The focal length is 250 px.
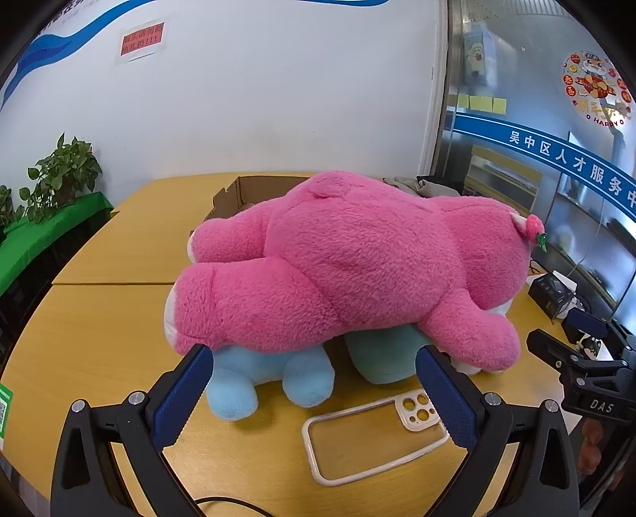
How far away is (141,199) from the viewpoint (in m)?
0.711

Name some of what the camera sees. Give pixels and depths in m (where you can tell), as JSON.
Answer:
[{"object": "clear phone case", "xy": [372, 438]}, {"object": "open cardboard box", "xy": [247, 195], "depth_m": 0.627}, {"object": "blue toy", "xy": [258, 378], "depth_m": 0.197}, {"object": "wooden table", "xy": [99, 318]}, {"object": "teal toy", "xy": [386, 358], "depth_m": 0.207}, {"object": "pink bear", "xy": [358, 263], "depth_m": 0.141}]

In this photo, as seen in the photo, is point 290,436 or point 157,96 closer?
point 290,436

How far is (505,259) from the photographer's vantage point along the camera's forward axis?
0.536 ft

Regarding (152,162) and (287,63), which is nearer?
(287,63)

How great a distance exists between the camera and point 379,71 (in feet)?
2.595

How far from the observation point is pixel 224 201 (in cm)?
50.0

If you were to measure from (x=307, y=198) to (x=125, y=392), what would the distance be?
0.294 metres

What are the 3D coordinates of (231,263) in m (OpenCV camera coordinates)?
(-0.062, -0.007, 0.174)

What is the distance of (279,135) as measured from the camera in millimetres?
936

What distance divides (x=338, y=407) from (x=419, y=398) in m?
0.090

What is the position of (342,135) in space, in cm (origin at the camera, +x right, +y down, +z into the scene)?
(12.1, -61.8, 97.3)

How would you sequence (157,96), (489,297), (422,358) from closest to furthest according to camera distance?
(422,358), (489,297), (157,96)

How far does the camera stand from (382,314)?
154 mm

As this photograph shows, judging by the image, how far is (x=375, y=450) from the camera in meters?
0.183

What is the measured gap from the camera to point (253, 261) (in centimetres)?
17.1

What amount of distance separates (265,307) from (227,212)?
0.437m

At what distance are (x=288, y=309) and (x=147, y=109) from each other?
1.209 meters
